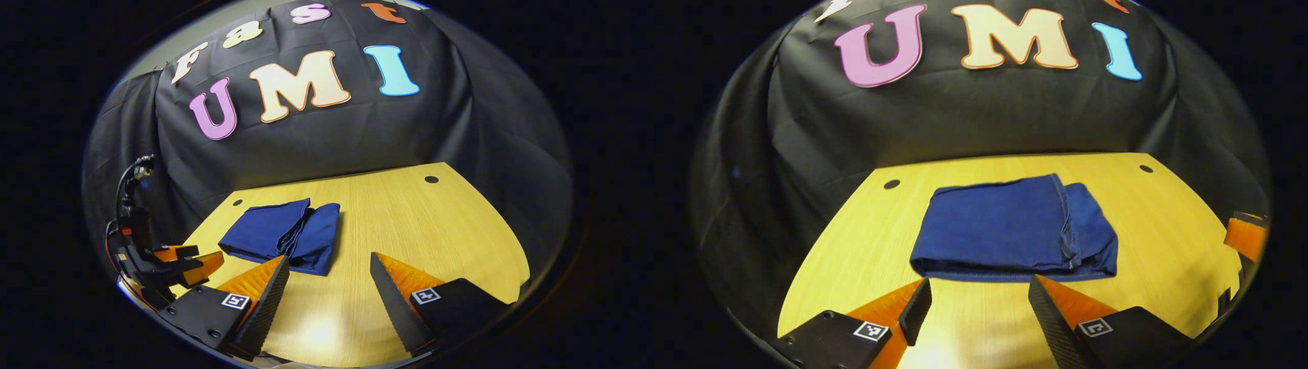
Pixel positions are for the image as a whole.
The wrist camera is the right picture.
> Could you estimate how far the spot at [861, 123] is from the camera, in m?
It's roughly 0.458m from the lens.
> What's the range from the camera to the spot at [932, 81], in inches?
It's 16.1in away.
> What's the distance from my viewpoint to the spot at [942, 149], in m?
It's roughly 0.539m from the lens.
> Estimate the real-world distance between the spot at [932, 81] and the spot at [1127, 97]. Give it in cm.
About 55.1cm apart.
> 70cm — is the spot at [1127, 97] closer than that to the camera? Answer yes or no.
Yes
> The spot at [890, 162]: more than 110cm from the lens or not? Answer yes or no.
No
